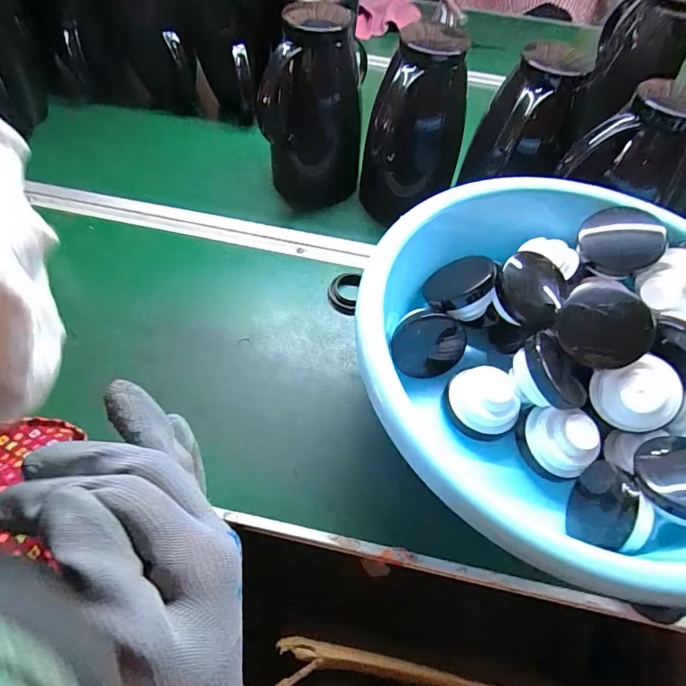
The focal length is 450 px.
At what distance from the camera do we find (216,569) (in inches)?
7.22

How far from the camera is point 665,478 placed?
0.415m

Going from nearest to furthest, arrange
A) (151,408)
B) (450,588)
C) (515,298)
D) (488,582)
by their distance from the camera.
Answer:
(151,408) → (488,582) → (515,298) → (450,588)

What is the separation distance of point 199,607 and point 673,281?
48.8 centimetres

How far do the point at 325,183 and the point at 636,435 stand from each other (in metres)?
0.505

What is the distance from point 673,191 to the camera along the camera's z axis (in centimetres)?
49.7

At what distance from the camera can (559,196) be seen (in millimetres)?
465

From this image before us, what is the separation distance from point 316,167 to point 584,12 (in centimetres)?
107.2

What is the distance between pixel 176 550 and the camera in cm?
17.8

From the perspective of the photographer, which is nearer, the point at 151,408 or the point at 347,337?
the point at 151,408

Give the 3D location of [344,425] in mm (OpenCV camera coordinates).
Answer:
(2, 85, 460)

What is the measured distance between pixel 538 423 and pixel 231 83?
2.567 feet

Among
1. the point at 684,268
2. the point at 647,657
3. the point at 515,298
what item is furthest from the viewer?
the point at 647,657

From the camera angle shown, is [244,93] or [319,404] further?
[244,93]

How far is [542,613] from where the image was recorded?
681 millimetres

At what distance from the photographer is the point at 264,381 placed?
48.4 cm

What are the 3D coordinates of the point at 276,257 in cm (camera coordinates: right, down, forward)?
(-8.6, -11.1, 58.2)

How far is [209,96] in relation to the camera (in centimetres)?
72.2

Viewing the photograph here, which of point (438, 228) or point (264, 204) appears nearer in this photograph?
point (438, 228)

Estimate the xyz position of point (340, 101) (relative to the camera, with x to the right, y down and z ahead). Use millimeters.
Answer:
(-4, -335, 618)

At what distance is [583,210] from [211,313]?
0.427 meters

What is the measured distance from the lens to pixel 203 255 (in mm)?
576

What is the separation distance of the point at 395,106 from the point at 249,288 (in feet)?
0.891
